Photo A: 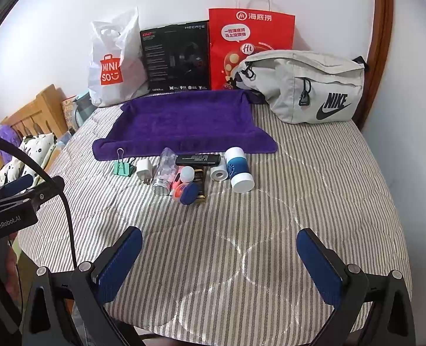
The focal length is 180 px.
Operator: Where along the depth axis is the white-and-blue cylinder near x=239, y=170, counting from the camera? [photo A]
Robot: 0.282 m
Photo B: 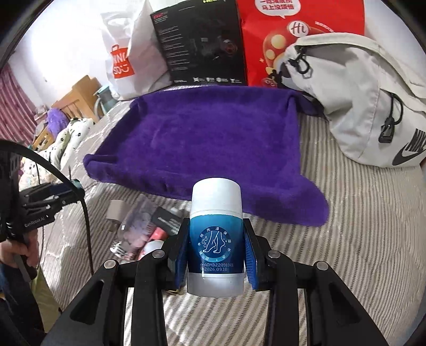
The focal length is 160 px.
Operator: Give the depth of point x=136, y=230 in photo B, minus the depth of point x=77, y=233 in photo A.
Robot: -0.083 m
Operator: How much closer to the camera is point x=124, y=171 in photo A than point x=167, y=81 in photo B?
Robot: 0.059 m
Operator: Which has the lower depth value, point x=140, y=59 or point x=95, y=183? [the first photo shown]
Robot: Point x=95, y=183
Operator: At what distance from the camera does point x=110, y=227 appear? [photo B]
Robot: 0.197 m
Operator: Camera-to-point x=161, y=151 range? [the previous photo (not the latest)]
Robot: 0.351 m
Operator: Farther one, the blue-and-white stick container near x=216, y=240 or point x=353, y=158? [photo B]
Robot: Point x=353, y=158
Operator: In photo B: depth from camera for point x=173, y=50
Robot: 0.294 m
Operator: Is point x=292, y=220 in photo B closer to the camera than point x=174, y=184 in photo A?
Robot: Yes
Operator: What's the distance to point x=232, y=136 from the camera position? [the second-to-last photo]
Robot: 0.332 m
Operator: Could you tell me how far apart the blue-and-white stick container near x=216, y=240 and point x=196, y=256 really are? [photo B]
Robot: 0.016 m
